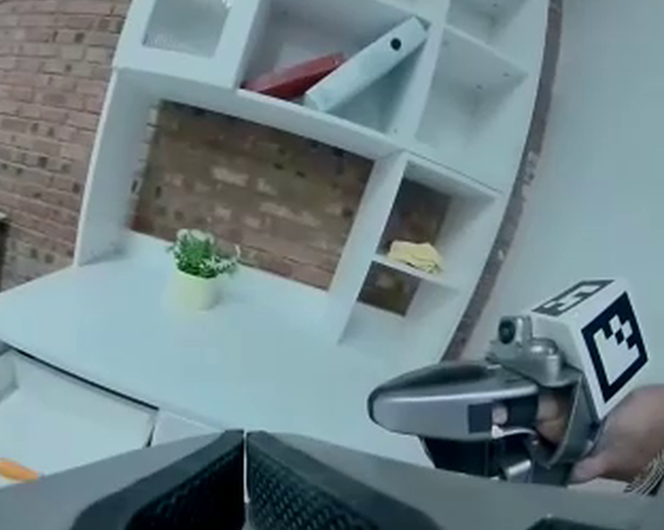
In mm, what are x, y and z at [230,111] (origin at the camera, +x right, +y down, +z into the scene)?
(-265, -435, 816)

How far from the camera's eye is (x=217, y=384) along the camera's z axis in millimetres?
480

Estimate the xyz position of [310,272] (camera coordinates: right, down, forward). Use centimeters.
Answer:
(-6.9, 2.4, 107.1)

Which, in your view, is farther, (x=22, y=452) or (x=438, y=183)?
(x=438, y=183)

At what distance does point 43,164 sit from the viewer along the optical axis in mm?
817

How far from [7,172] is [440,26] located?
1.479 meters

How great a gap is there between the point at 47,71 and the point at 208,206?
80.8 cm

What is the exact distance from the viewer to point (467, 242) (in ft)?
2.885

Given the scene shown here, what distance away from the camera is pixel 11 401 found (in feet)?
1.277

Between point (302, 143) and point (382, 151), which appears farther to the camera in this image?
point (302, 143)

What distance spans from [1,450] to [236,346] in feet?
1.610

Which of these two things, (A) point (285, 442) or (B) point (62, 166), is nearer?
(A) point (285, 442)

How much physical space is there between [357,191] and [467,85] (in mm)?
480

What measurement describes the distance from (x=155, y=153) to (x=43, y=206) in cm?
49.5

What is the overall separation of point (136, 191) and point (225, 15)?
61.6 centimetres

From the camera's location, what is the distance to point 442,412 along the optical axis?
195mm

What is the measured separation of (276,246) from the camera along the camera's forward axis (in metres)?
1.034

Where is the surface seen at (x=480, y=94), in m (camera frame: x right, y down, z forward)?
(0.482, -0.523, 0.950)

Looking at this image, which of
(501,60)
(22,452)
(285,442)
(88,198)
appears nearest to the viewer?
(285,442)

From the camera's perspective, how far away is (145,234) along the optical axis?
3.098ft

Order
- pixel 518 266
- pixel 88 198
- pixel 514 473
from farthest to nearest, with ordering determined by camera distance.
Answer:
pixel 518 266
pixel 88 198
pixel 514 473

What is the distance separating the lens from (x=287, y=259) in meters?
1.049

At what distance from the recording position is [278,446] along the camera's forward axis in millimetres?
94
